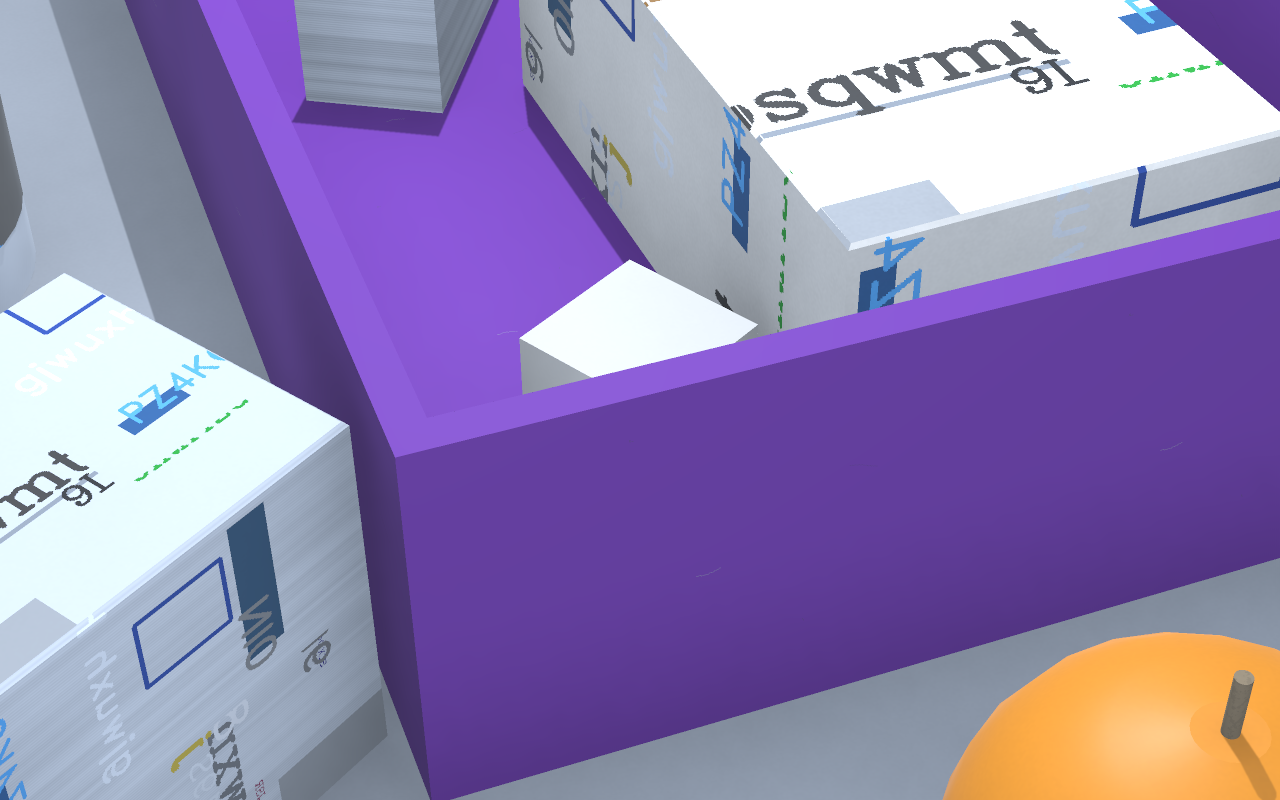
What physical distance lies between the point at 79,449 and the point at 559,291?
15.3cm

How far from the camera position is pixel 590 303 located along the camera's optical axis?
0.399 metres

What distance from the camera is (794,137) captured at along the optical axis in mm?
383

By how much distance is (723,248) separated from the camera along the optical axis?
41.3cm

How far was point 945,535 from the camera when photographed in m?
0.358

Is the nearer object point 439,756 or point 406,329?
point 439,756

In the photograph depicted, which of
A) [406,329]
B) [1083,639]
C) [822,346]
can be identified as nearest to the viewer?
[822,346]

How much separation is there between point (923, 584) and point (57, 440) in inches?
5.54

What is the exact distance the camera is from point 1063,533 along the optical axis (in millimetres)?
368

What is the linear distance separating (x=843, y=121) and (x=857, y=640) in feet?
0.298

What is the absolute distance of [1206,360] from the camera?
354 mm

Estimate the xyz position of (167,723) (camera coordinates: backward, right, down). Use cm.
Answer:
(-31.2, -6.7, 4.6)

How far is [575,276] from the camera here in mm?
454

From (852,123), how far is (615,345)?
5.7 centimetres

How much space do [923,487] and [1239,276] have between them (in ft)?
0.194

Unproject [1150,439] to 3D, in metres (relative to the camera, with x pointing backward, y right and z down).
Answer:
(-0.361, 0.084, 0.006)

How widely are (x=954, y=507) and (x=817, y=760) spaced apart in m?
0.047

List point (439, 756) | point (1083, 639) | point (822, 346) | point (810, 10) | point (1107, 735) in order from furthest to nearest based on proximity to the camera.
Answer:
point (810, 10) > point (1083, 639) > point (439, 756) > point (822, 346) > point (1107, 735)

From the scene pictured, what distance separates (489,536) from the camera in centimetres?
32.1

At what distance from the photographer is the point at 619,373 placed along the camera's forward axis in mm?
318

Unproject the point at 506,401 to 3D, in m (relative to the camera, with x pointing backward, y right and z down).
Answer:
(-0.314, -0.019, 0.000)

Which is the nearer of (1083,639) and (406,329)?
(1083,639)
